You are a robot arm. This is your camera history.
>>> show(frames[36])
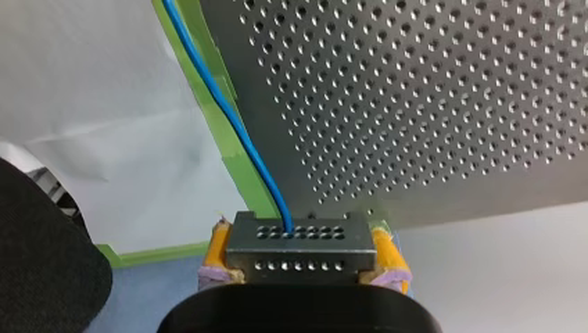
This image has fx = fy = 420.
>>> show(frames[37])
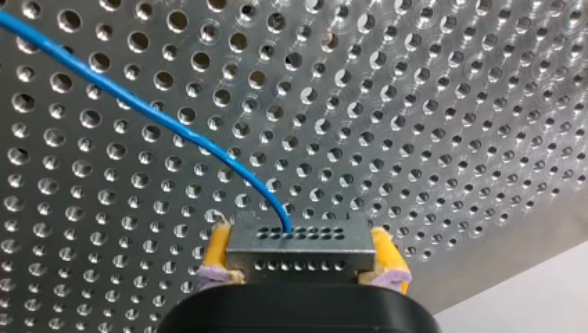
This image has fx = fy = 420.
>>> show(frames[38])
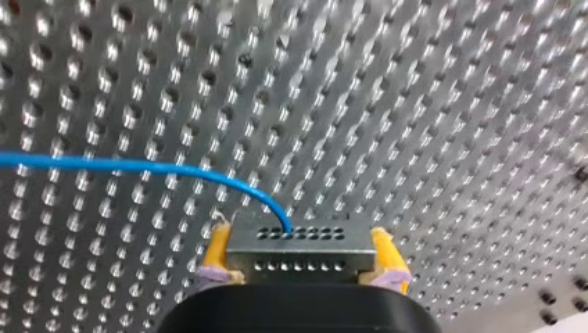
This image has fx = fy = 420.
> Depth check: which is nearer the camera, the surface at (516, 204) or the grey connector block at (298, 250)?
The closer one is the grey connector block at (298, 250).
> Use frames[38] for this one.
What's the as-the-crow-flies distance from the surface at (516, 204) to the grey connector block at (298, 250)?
Somewhere around 22.8 cm.
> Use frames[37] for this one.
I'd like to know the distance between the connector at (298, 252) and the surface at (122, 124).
I get 13.9 cm.
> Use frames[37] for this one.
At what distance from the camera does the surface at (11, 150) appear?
It's 20.2 cm away.
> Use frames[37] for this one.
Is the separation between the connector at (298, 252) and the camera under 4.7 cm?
nope
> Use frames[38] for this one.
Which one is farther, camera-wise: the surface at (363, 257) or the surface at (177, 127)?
That's the surface at (177, 127).
